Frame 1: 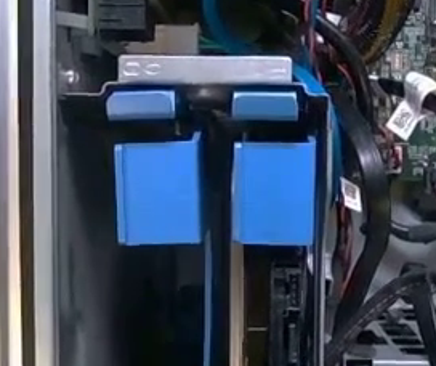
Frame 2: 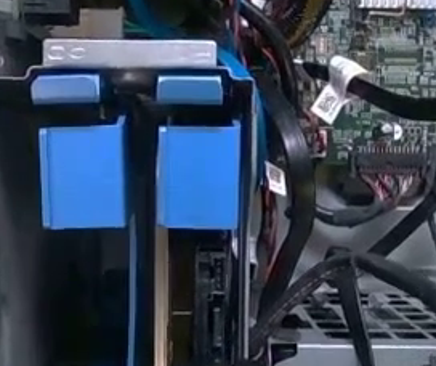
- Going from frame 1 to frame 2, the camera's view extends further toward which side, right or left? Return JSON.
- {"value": "right"}
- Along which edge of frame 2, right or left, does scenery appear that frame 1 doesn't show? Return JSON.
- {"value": "right"}
